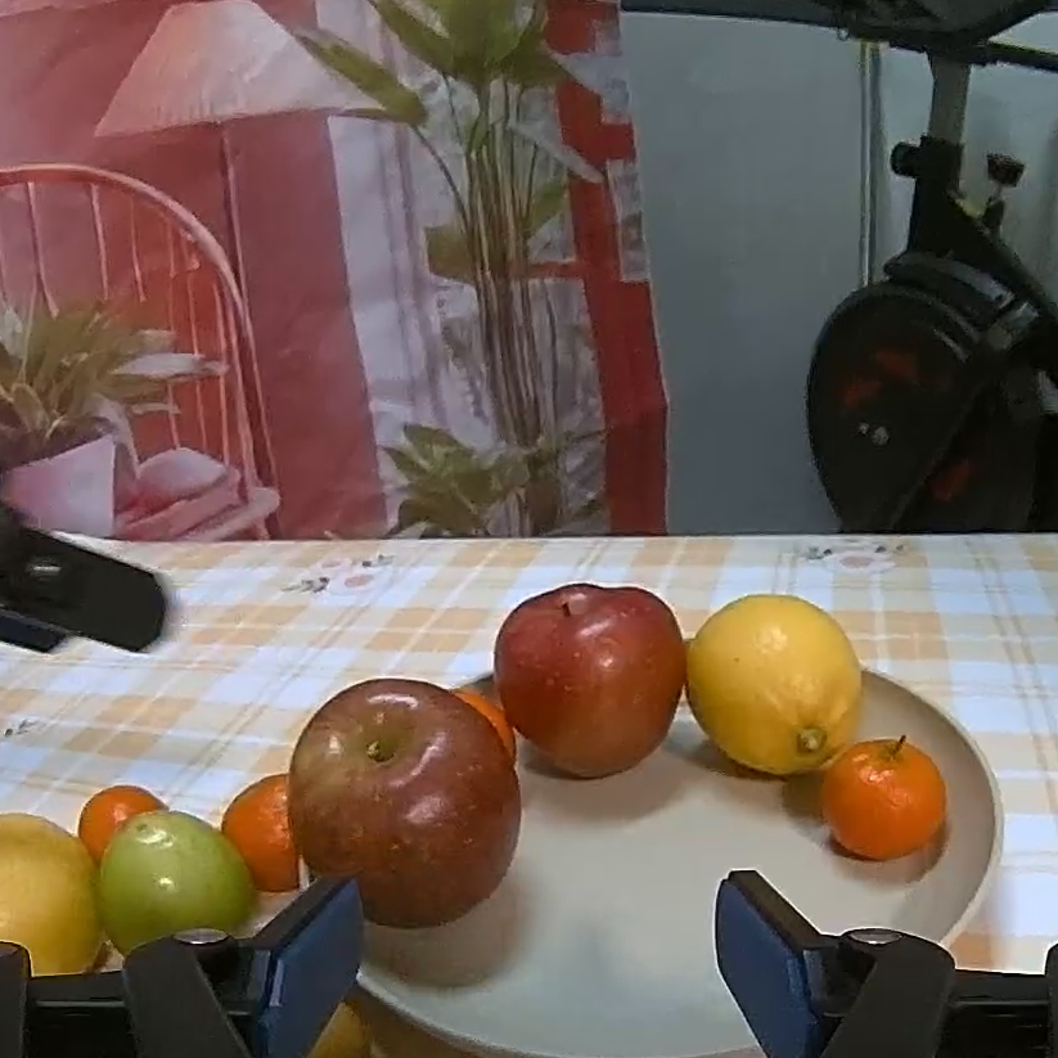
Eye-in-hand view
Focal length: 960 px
**Suppose a toy car drives from the yellow lemon straight to the photo's left side. Does it have to cross the middle of the photo?**
Yes

**A tray lid slides in from the camera's right side. Which is hidden last: the red apple at 590,675 or the dark red-green apple at 404,797?**
The dark red-green apple

**Tapping the tangerine at 886,797 on its right side as the camera sees it: will that move the tangerine at 886,797 away from the dark red-green apple at 404,797?**
No

**If the beige round plate at 969,836 were nudged away from the picture's centre line, which way would it travel, right or left?**
Right

**If the yellow lemon stays put and the red apple at 590,675 is nudged sideways toward it, is the red apple at 590,675 nudged right or left?**
Right

